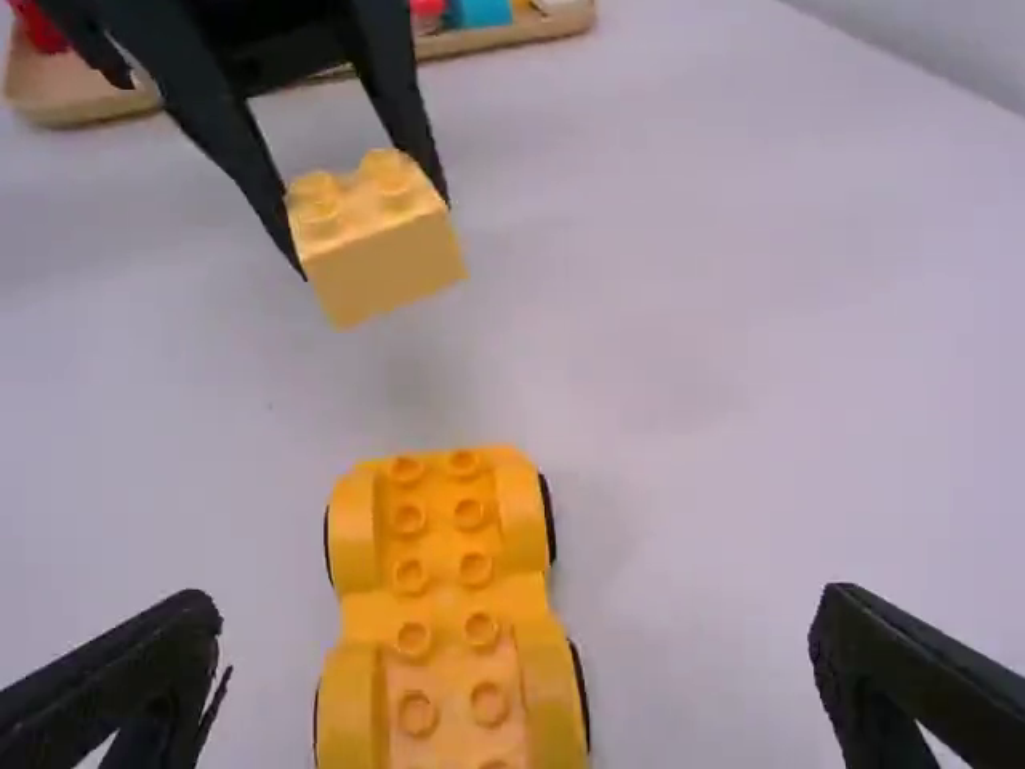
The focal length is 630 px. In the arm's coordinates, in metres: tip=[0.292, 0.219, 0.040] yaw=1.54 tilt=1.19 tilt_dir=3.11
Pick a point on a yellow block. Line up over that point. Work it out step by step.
Yellow block: at (372, 228)
Where the gripper would land: (520, 721)
Error right in the image ~ -0.030 m
Error up in the image ~ 0.072 m
Image right, in the arm's axes = (cos(yaw), sin(yaw)) = (cos(1.54), sin(1.54)) = (0.031, 1.000)
Image up, in the arm's axes = (-sin(yaw), cos(yaw)) = (-1.000, 0.031)
Move = error right * image right + error up * image up = -0.030 * (0.031, 1.000) + 0.072 * (-1.000, 0.031) = (-0.073, -0.028) m
Goal = tip + move = (0.292, 0.219) + (-0.073, -0.028) = (0.219, 0.191) m
Distance to move = sqrt((-0.073)**2 + (-0.028)**2) = 0.078 m
Lined up before the move (within 0.02 m)? 0.078 >= 0.02, so no
